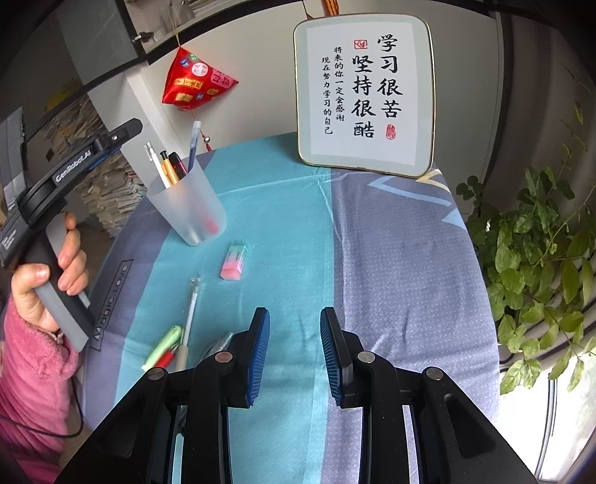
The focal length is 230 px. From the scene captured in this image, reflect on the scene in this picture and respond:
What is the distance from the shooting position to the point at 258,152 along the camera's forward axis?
398mm

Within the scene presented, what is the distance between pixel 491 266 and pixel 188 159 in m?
0.579

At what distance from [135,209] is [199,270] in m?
0.306

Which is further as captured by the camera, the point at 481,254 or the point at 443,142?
the point at 443,142

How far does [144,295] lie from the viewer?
25.8 cm

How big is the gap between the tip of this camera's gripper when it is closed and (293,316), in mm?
72

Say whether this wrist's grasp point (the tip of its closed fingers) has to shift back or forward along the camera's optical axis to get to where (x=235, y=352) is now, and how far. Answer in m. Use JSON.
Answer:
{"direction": "back", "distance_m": 0.045}

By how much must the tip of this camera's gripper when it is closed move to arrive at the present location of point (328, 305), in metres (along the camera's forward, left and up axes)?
(0.068, -0.028, -0.008)

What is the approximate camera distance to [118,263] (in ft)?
1.038

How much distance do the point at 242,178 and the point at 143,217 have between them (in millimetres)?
222

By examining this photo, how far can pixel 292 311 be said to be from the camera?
202 millimetres

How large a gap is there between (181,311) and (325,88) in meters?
0.339

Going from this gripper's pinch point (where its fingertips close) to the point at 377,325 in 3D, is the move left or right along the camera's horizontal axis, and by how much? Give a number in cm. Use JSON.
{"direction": "right", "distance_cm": 6.6}

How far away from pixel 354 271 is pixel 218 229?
6.97 inches

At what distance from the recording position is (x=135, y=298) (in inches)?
10.21

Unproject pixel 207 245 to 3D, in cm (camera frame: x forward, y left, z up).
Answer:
(28.3, 11.5, 1.2)

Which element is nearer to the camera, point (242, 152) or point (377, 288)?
point (377, 288)

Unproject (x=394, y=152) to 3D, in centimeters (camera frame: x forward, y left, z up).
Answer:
(25.7, -12.8, 13.3)

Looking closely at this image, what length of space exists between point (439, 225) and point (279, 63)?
554 millimetres

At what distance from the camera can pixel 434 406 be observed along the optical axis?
0.162 ft

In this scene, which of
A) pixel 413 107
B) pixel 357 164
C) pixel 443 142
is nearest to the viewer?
pixel 413 107

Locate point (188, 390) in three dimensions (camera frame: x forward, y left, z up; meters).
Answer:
(0.065, 0.038, -0.049)

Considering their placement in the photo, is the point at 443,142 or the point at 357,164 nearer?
the point at 357,164

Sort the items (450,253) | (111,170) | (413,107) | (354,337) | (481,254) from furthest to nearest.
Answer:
(111,170) > (481,254) > (413,107) > (450,253) > (354,337)

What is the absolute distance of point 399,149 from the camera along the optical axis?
0.252m

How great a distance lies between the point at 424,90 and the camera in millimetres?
195

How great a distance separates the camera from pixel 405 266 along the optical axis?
0.200m
